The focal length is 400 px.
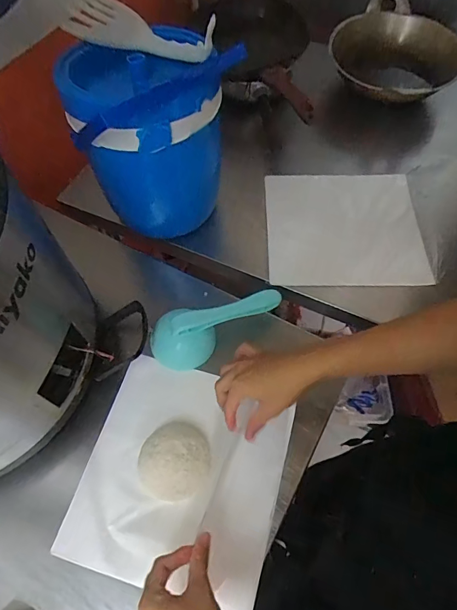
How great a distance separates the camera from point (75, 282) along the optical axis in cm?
59.2

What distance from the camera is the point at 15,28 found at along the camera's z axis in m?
0.869

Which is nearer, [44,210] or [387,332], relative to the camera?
[387,332]

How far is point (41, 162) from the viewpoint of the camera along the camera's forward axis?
758 mm

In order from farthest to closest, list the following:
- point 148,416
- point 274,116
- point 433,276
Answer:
point 274,116, point 433,276, point 148,416

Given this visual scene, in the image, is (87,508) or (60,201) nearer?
(87,508)

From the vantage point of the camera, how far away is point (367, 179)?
2.563ft

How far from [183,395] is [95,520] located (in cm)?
19.0

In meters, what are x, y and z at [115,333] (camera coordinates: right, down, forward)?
(-0.177, 0.045, 0.636)

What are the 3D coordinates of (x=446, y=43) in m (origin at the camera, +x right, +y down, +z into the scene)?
(0.511, -0.614, 0.948)

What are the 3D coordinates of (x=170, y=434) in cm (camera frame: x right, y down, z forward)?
(-7.6, 16.8, 52.3)

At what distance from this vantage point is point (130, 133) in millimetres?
516

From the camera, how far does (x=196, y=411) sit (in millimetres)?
574

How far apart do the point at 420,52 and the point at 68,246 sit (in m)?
0.930

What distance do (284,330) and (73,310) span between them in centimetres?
31.9

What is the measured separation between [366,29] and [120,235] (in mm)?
709

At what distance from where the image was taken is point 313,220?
0.737 metres

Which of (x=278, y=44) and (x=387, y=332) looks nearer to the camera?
(x=387, y=332)

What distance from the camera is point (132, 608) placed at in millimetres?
467

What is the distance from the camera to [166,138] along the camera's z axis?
52.6cm

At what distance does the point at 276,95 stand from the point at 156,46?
1.061ft

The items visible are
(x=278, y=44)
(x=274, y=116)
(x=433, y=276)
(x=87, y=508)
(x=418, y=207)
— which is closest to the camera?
(x=87, y=508)

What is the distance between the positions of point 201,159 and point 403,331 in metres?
0.403
